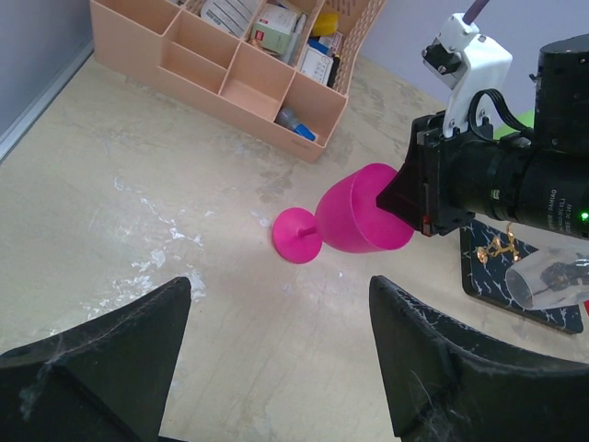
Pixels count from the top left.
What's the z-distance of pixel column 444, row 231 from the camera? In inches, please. 11.9in
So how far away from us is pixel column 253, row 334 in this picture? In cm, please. 40.8cm
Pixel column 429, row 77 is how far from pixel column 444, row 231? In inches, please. 21.8in
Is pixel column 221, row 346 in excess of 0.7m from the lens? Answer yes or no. no
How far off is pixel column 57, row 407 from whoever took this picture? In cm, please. 6.6cm
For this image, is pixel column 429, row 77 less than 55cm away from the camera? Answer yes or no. no
